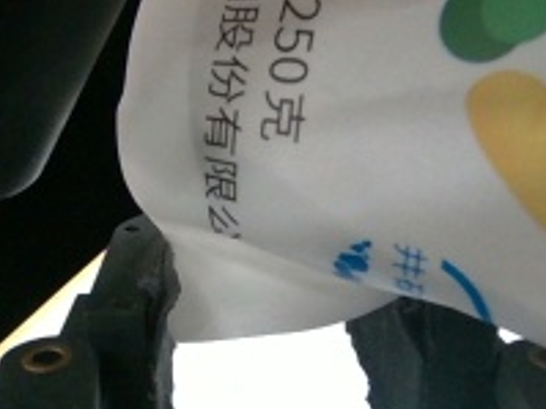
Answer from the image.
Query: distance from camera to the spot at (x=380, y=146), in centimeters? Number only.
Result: 6.8
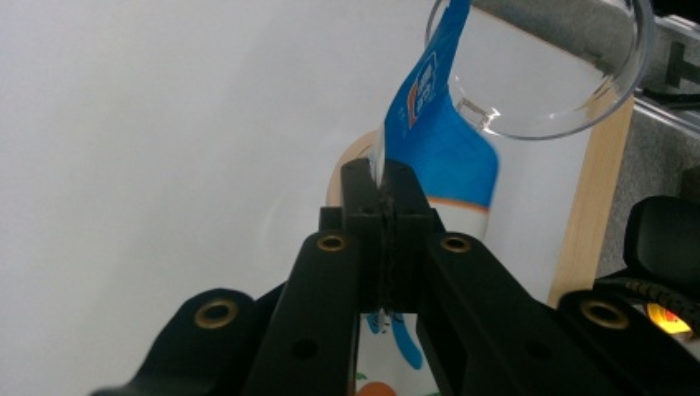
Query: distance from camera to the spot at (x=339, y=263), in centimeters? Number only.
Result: 7.2
